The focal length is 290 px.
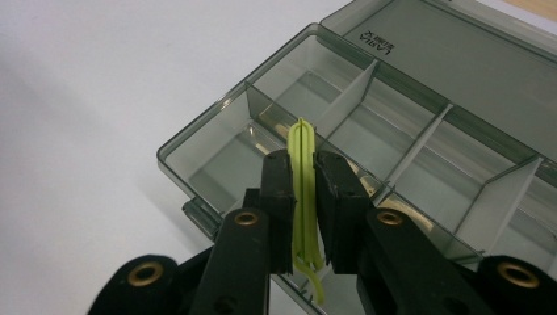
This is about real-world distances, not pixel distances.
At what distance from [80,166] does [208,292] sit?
0.596 feet

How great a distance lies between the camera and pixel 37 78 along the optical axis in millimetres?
217

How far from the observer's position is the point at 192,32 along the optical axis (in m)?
0.238

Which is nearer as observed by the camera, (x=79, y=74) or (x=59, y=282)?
(x=59, y=282)

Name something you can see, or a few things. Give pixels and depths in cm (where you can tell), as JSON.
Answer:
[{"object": "flattened yellow-green rubber band", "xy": [304, 190]}, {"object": "open smoky-grey plastic compartment box", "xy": [216, 138], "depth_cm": 17.7}]

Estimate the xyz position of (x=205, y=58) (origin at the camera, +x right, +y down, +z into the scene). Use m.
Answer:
(-0.057, -0.078, 0.225)

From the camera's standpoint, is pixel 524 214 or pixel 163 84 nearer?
pixel 524 214

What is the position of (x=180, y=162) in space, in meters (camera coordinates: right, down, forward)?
(-0.056, 0.003, 0.163)

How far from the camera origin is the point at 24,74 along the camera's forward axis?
0.218m

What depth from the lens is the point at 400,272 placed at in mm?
52

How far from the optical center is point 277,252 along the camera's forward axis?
75mm

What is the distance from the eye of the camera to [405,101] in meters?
0.205

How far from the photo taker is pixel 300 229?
3.55 inches

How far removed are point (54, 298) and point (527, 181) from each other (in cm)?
24.8

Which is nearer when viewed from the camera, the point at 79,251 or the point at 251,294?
the point at 251,294

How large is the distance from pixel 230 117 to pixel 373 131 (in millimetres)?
97

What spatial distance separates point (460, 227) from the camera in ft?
0.543
